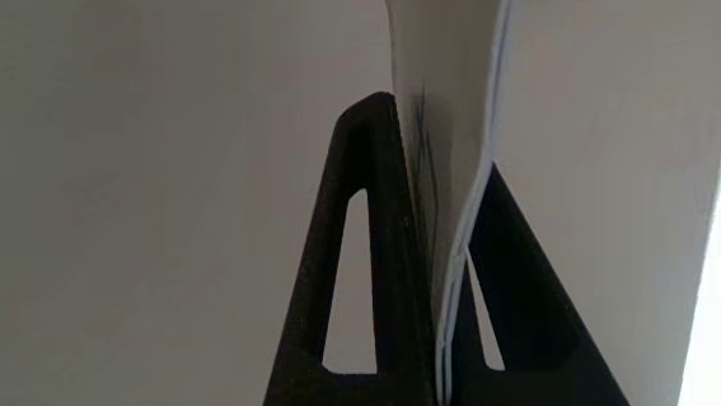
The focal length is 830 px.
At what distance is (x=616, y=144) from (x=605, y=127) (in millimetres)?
14

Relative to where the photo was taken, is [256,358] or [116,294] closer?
[116,294]

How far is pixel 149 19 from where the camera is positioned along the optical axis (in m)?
0.190

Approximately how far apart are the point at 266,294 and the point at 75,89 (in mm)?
113

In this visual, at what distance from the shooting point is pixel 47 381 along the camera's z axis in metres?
0.252

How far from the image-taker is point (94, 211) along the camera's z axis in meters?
0.218

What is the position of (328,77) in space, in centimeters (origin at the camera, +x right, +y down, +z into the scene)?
(-0.9, -3.5, 23.2)

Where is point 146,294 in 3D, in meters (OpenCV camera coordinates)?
(-0.065, 0.028, 0.249)

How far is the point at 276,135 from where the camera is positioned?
235mm

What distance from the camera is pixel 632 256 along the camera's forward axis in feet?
1.383

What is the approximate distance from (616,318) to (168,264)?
0.987 feet

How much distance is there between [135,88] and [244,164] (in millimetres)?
45

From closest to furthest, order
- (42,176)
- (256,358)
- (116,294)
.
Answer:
(42,176) → (116,294) → (256,358)

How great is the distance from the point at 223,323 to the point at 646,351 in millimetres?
345

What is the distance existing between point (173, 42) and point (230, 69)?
0.019 metres

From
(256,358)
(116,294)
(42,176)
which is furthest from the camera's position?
(256,358)

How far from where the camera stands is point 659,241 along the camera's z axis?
1.410 ft

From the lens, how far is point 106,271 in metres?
0.235

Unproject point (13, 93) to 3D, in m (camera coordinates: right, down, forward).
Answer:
(-0.079, -0.025, 0.183)

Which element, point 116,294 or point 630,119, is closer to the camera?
point 116,294

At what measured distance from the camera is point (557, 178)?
0.335 metres

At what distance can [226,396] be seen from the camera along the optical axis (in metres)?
0.308
